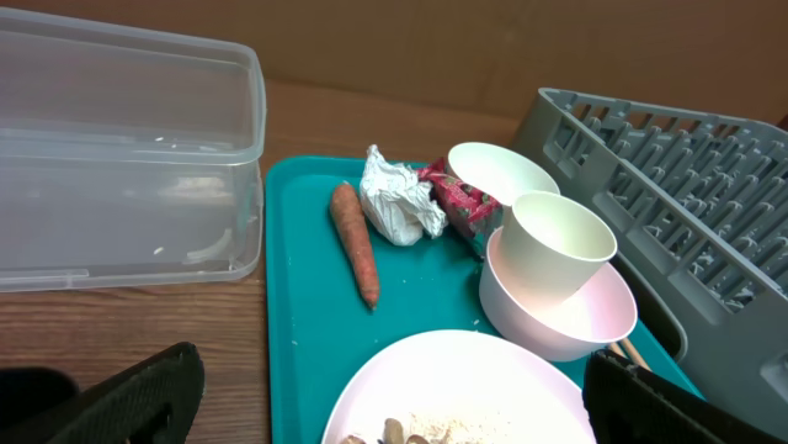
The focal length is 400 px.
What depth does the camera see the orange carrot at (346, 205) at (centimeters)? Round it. 34 cm
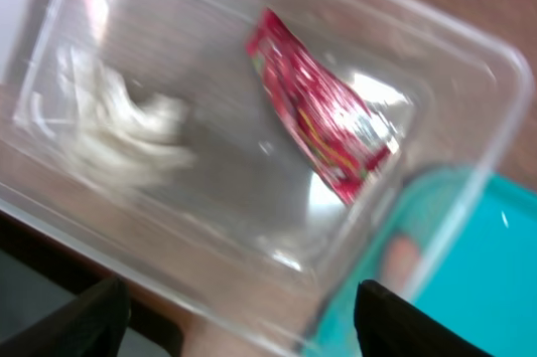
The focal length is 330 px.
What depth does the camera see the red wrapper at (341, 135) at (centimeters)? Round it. 24 cm
